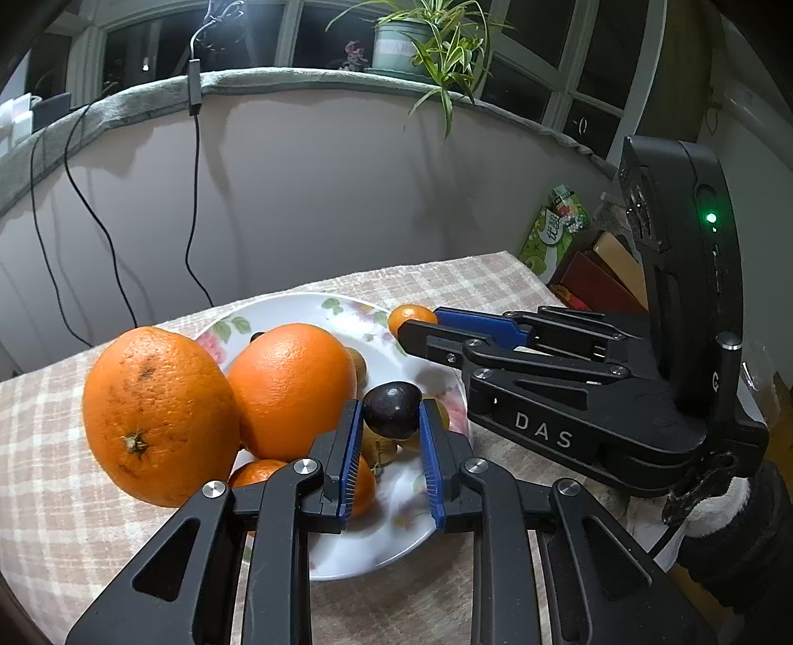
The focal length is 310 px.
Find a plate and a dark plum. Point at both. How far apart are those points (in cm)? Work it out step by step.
Plate: at (381, 540), depth ≈ 11.5 cm
Dark plum: at (391, 409), depth ≈ 11.6 cm
Gap across the image ≈ 6.5 cm
Depth gap = 11.6 - 11.5 = 0.1 cm
Total distance = √(gap across the image² + depth gap²) = √(6.5² + 0.1²) = 6.5 cm
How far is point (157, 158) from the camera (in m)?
0.227
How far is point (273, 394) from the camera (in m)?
0.120
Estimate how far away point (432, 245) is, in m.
0.579
